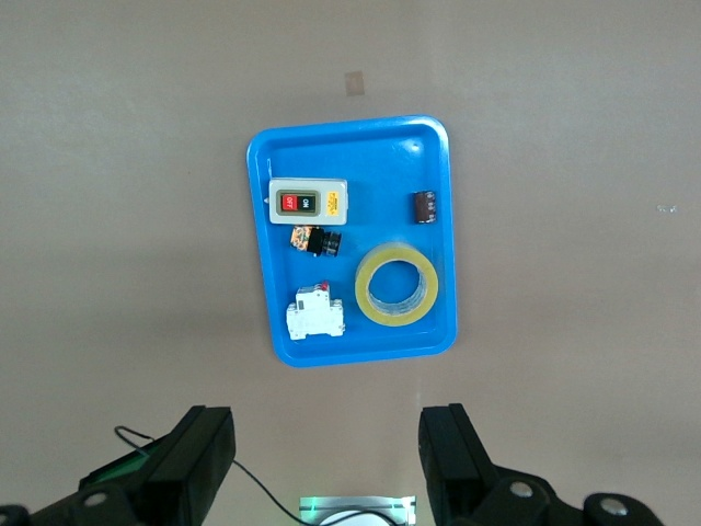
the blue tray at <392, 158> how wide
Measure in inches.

10.3 inches

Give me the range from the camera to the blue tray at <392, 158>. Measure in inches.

23.0 inches

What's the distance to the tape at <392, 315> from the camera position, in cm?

58.9 centimeters

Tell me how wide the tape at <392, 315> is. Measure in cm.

11.2 centimeters

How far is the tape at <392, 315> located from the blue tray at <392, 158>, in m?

0.216 meters

